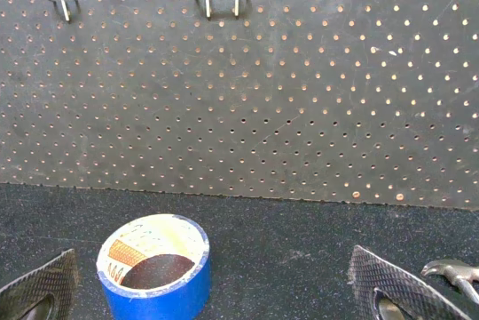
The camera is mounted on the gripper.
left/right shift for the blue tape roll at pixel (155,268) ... 2.3 in to the left.
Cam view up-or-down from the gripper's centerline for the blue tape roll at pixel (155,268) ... Down.
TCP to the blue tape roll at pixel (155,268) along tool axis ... 5.0 in.
